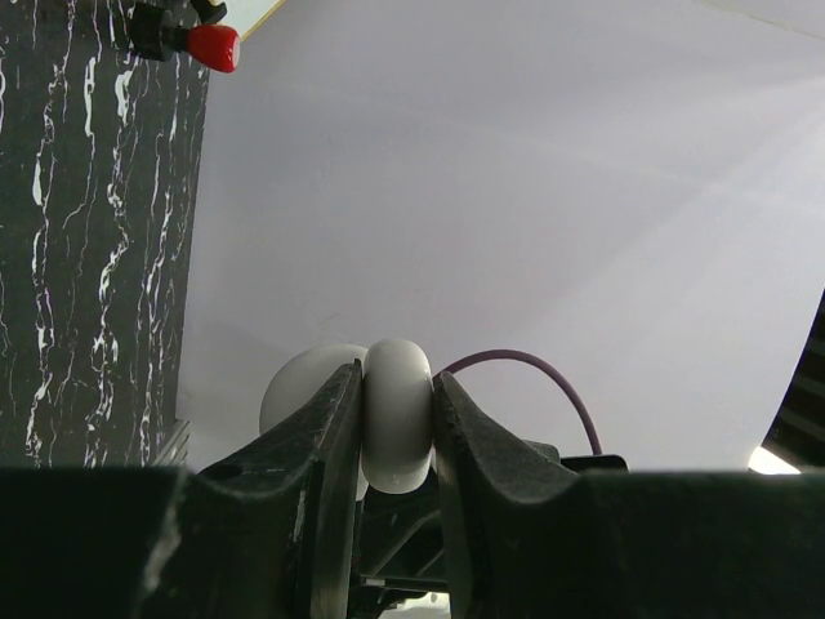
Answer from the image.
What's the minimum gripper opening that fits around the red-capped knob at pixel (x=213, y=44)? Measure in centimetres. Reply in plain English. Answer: The estimated width of the red-capped knob at pixel (x=213, y=44) is 4.2 centimetres.
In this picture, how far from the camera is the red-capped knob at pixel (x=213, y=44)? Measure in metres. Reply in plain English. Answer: The red-capped knob at pixel (x=213, y=44) has a depth from the camera of 0.402 metres.
